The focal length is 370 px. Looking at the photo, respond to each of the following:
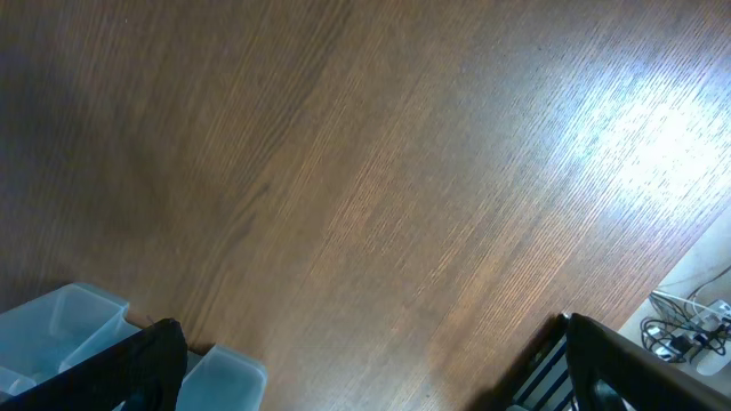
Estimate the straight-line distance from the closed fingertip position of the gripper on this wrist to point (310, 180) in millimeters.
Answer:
264

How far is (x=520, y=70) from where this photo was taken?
1.026ft

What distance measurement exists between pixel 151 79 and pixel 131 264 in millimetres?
189

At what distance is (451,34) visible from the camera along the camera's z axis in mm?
308

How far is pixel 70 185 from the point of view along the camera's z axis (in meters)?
0.363

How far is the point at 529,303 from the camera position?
0.369 meters

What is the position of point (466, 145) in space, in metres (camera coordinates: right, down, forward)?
(0.093, -0.052, 0.332)

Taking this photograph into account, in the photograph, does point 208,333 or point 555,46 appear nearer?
point 555,46

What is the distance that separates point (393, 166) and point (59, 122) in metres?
0.317

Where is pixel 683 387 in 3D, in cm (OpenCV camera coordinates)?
(5.3, 3.0, 6.1)

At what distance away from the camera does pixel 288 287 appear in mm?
379

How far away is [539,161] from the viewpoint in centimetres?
33.2

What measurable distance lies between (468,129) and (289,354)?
29.6 centimetres

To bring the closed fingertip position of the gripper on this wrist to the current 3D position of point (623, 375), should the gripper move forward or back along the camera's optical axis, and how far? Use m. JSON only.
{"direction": "back", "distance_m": 0.022}

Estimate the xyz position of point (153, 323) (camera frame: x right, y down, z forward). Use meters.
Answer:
(-0.227, 0.130, 0.400)

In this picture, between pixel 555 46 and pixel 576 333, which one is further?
pixel 555 46

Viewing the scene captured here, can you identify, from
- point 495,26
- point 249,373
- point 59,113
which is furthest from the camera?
point 249,373

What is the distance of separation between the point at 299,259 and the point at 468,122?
206 millimetres

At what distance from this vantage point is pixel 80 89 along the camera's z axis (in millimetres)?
337

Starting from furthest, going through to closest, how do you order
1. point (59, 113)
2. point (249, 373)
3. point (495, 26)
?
point (249, 373) → point (59, 113) → point (495, 26)

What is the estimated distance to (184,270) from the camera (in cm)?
38.1

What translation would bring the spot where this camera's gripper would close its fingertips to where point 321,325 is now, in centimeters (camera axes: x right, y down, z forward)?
(-4.3, 9.3, 29.4)

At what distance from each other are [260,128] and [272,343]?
0.227 meters

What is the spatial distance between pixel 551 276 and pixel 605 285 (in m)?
0.055

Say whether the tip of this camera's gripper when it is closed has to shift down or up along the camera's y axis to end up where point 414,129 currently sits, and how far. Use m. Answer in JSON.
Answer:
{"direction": "up", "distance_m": 0.101}

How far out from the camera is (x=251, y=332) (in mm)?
396

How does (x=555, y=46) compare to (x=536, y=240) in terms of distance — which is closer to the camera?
(x=555, y=46)
